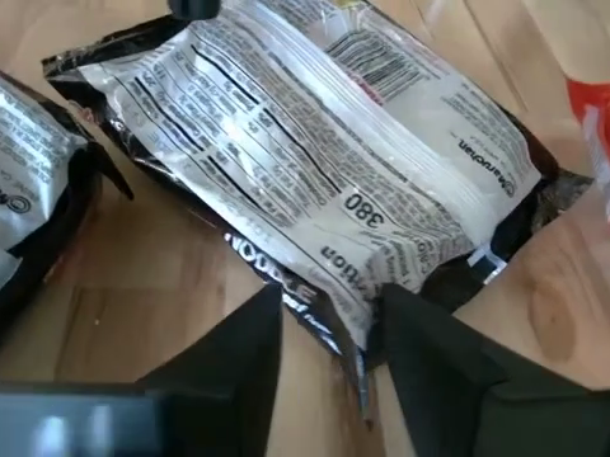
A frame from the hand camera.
* **camera depth of point x=176, y=254:** 129 millimetres
* **point x=399, y=48 depth estimate:** 149 millimetres
* **camera-nearest of point x=488, y=158 and point x=435, y=353:** Point x=435, y=353
* **camera-to-point x=542, y=296 distance:** 144 millimetres
* **viewer distance to point x=234, y=177:** 115 millimetres
* **point x=559, y=246 depth from viewpoint:** 157 millimetres
